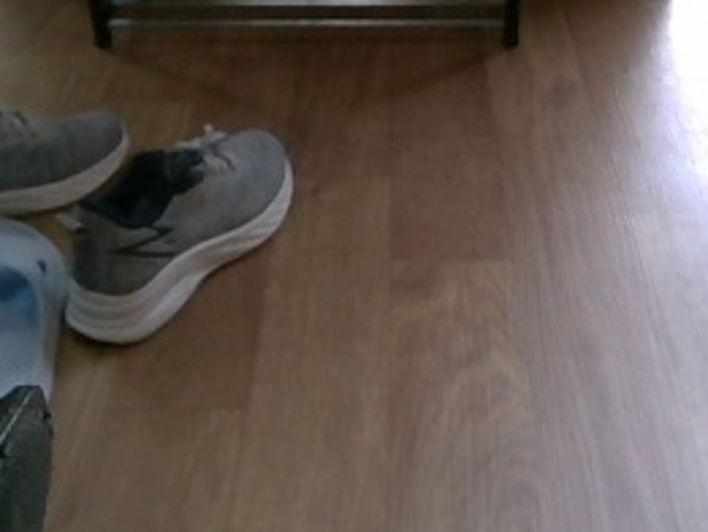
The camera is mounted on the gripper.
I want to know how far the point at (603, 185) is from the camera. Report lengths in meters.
1.029 meters
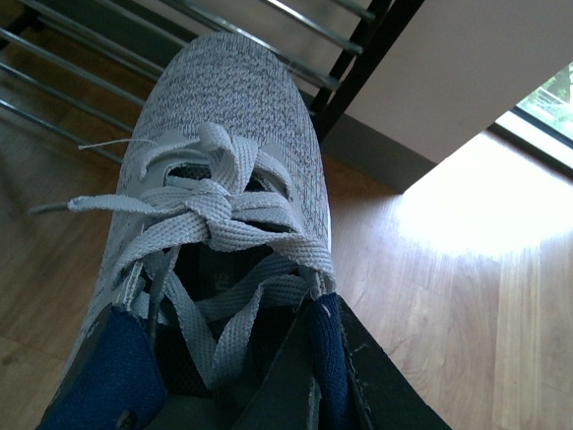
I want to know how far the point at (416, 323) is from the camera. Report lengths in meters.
0.639 meters
